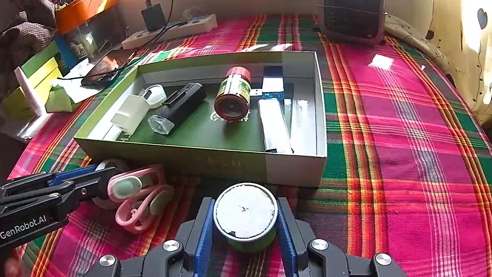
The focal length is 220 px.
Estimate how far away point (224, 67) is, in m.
0.25
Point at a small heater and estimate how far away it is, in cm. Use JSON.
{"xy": [352, 7], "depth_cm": 25.8}
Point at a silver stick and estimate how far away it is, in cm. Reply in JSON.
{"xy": [273, 126], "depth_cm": 17.9}
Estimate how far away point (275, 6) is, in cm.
45.8
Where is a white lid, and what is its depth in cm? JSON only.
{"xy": [246, 211], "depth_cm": 10.9}
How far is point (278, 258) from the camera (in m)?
0.12
